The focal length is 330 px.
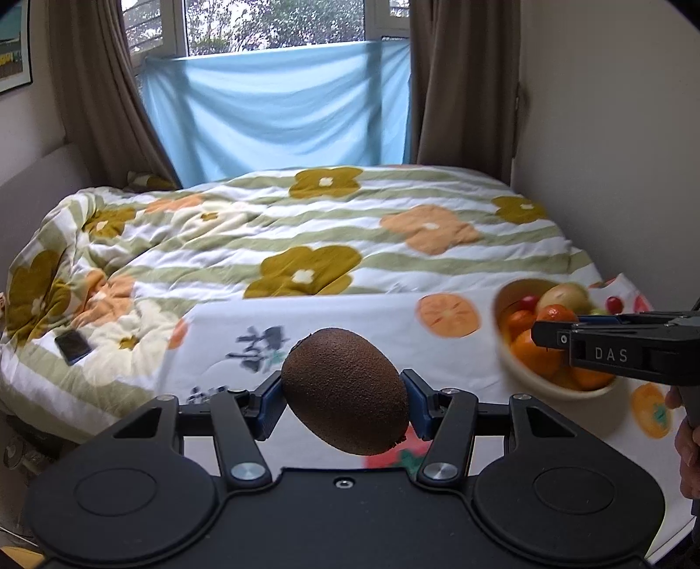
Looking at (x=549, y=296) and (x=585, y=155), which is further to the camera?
(x=585, y=155)

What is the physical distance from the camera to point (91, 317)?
27.28 inches

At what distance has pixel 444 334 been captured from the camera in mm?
381

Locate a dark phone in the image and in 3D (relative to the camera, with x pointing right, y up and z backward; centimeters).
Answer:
(73, 346), at (-68.6, -10.7, -60.8)

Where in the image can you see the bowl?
(509, 366)

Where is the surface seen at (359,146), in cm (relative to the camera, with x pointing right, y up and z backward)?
(7.5, 79.3, -150.6)

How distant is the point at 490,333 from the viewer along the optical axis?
0.378m

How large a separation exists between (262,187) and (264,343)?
968 millimetres

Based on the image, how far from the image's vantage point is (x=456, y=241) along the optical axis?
2.861 ft

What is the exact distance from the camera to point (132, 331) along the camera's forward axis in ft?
2.199

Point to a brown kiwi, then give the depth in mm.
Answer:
(346, 389), 120 mm

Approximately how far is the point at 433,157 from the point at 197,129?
117.2 centimetres

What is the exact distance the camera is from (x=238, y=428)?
3.16 inches

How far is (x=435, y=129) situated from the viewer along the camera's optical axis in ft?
4.273

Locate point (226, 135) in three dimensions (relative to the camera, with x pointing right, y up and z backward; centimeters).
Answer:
(-58.0, 83.0, -138.2)

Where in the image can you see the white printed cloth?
(341, 320)

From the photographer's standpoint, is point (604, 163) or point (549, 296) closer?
point (549, 296)

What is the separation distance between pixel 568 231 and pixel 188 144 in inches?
70.43

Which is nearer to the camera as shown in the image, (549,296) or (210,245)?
(549,296)

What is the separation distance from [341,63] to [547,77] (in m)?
0.931

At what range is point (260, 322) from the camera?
1.328 feet
